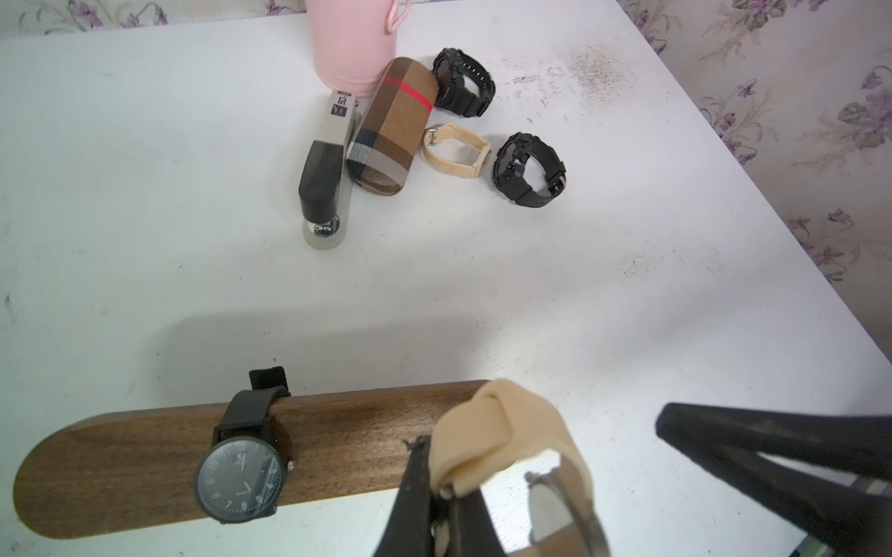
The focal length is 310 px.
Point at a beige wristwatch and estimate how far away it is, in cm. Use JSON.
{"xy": [444, 132], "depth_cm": 35.2}
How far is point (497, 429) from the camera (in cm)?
6.9
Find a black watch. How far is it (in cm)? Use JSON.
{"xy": [243, 470], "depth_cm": 15.3}
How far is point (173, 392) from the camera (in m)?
0.233
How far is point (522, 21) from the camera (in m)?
0.467
